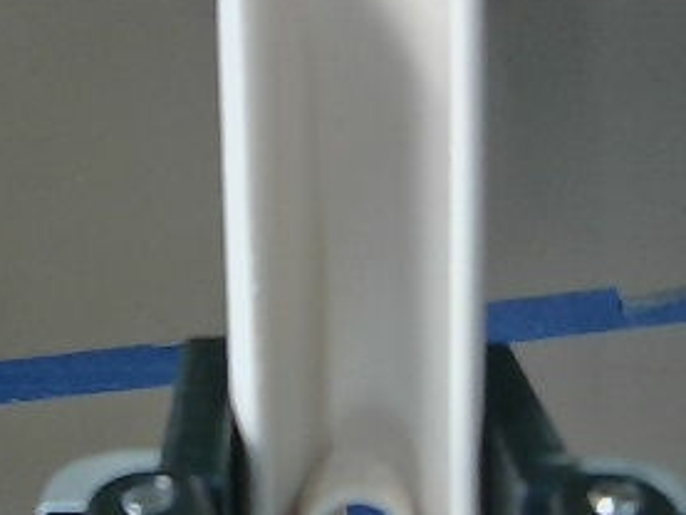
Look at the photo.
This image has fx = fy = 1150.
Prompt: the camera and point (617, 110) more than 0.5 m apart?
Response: no

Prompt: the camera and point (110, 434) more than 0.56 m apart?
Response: no

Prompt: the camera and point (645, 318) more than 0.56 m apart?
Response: no

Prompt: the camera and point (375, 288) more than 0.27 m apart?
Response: no

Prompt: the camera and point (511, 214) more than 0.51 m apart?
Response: no

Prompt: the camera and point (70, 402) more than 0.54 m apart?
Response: no

